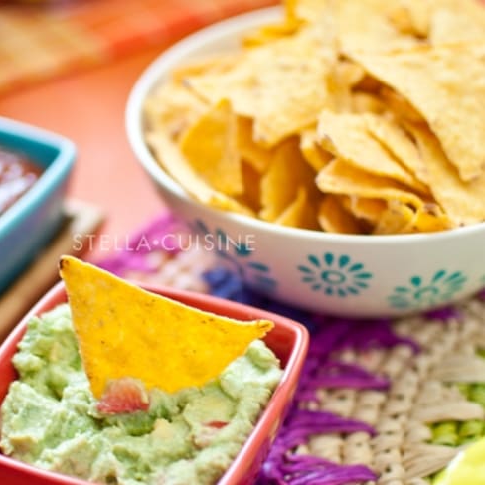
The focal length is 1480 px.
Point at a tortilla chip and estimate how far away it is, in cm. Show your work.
Pixel: (147, 332)
Opposite edges: (70, 306), (239, 356)
Size in pixels = √((239 - 70)² + (356 - 306)²) = 176 px
Physical size ≈ 4.9 cm
Depth = focal length × physical size / size in pixels = 1480 × 4.9 / 176 = 41.2 cm
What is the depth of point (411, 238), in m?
0.442
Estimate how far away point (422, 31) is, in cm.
51.2
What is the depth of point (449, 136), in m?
0.457
